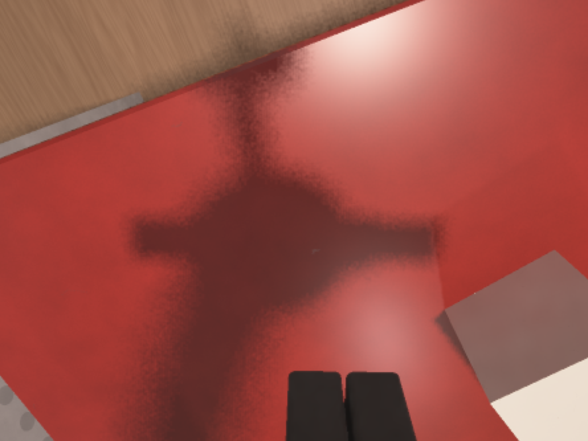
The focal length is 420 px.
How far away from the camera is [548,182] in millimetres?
185

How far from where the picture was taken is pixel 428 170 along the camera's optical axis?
184 millimetres

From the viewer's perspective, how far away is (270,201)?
19.2 cm

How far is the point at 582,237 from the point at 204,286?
0.595ft

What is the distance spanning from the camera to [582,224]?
192 mm

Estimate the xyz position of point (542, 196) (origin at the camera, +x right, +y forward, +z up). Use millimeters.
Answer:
(111, 187, 11)

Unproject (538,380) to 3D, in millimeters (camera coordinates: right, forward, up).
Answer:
(90, 156, -59)

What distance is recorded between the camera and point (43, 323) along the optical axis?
0.225 meters

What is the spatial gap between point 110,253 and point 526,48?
0.203m

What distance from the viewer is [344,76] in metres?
0.168

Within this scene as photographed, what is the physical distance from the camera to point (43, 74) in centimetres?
105.6

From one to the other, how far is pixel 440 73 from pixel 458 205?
0.059 meters

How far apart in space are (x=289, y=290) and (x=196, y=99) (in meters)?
0.101

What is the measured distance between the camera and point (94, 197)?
0.194 m
